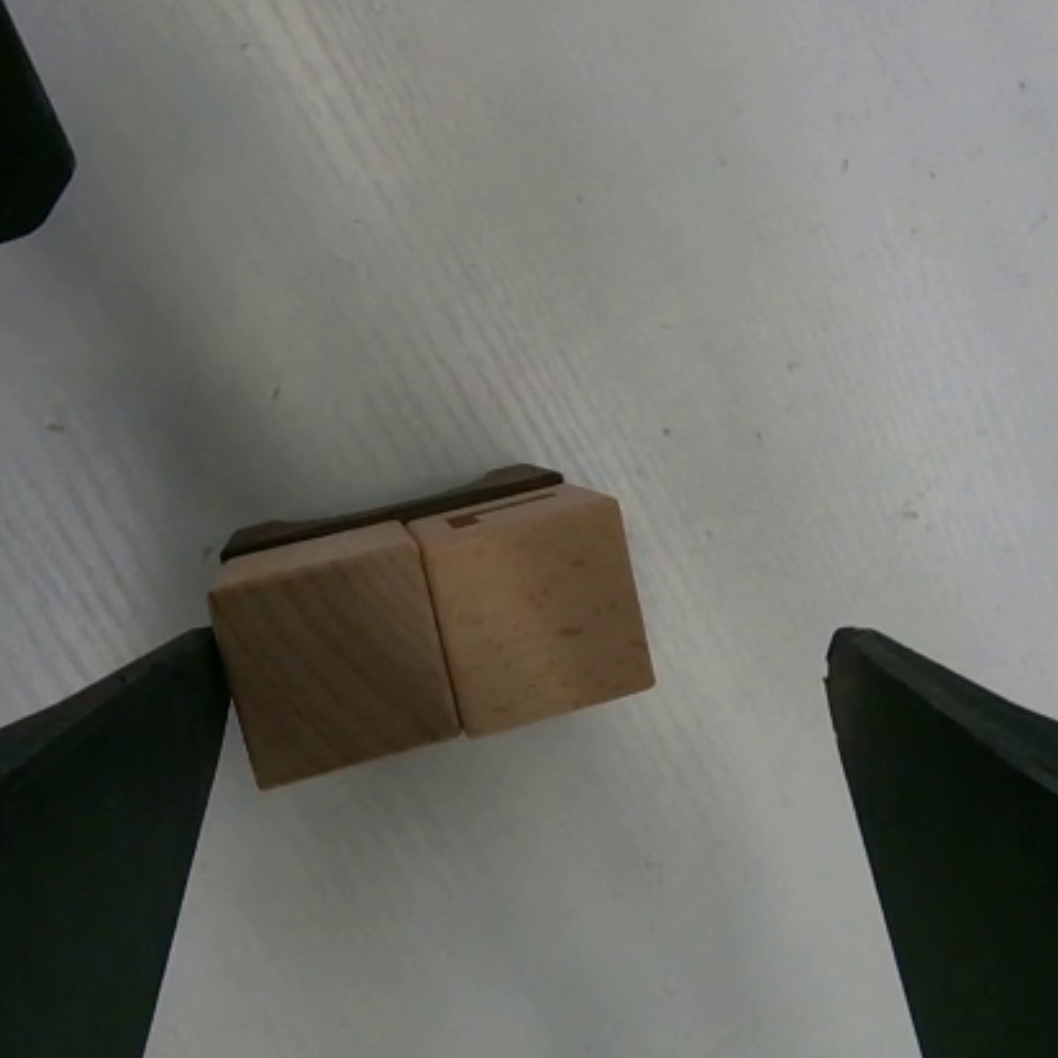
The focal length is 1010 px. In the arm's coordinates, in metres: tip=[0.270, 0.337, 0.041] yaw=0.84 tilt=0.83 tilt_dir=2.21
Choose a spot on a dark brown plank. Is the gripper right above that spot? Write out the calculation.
Dark brown plank: pixel (511, 477)
Going straight down, the gripper lands at: (536, 626)
Offset right in the image ≈ 0.004 m
Offset up in the image ≈ 0.020 m
Image right, in the arm's axes = (cos(yaw), sin(yaw)) = (cos(0.84), sin(0.84)) = (0.667, 0.745)
Image up, in the arm's axes = (-sin(yaw), cos(yaw)) = (-0.745, 0.667)
Move = offset right × image right + offset up × image up = 0.004 × (0.667, 0.745) + 0.020 × (-0.745, 0.667) = (-0.012, 0.016) m
Goal = tip + move = (0.270, 0.337) + (-0.012, 0.016) = (0.258, 0.353) m
Distance to move = √((-0.012)² + 0.016²) = 0.02000 m
Lined up (within 0.02 m)? 0.02000 ≥ 0.02, so no
